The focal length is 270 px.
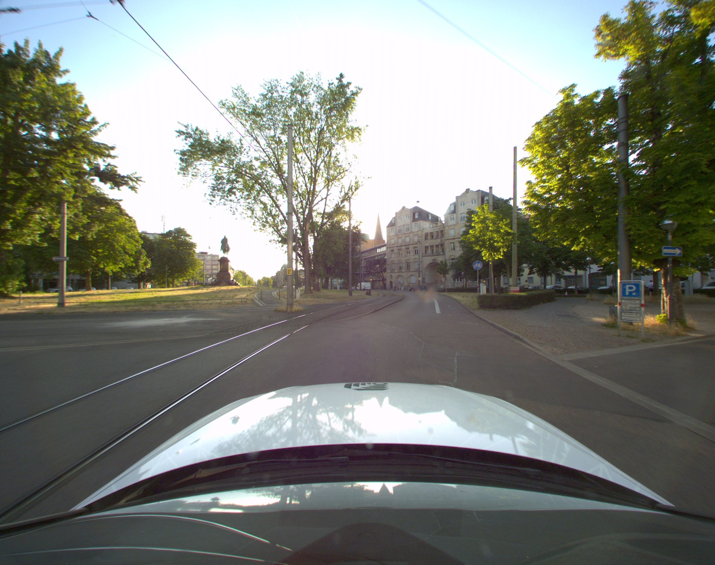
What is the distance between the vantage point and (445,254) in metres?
71.6

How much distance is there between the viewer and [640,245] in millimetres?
9425

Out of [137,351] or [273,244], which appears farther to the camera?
[273,244]

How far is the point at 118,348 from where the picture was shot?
21.9 ft

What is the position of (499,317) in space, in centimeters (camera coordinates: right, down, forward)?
(656, 173, 1283)

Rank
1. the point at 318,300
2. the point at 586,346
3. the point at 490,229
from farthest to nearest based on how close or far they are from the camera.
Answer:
the point at 318,300
the point at 490,229
the point at 586,346

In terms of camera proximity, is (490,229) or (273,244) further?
(273,244)

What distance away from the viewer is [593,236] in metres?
10.6

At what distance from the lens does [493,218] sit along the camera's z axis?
18.2m

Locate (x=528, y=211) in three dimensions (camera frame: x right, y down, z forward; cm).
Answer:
(789, -325, 1273)

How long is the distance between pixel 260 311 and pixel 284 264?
3418mm

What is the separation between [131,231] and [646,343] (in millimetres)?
52157

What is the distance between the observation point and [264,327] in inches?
404

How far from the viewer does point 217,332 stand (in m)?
9.05

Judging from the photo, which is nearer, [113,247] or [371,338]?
[371,338]

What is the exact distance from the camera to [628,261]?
30.7ft

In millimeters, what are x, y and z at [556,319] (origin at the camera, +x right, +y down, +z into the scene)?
(8701, 1708, 11983)

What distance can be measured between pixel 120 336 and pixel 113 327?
2.36 m

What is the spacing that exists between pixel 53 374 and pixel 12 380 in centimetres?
45

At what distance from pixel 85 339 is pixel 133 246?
49.7 m

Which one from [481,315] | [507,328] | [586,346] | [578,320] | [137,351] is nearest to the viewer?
[137,351]

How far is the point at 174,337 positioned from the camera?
8019 mm

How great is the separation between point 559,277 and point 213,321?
56.4 meters
